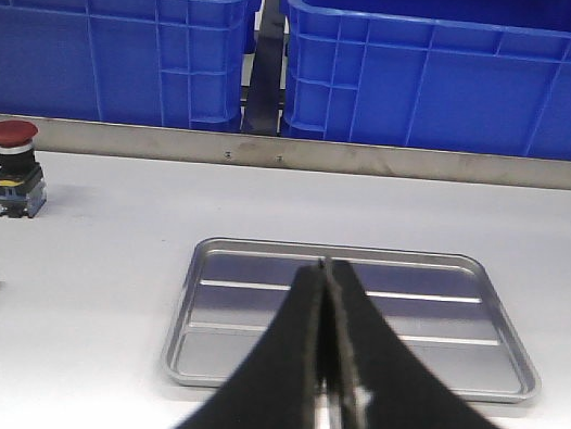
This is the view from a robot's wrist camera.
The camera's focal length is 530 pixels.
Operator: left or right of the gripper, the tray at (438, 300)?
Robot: right
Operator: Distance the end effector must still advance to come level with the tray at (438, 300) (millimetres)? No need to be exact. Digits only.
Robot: 251
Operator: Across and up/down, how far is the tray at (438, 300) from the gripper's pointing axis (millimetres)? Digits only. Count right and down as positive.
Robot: 90, 177
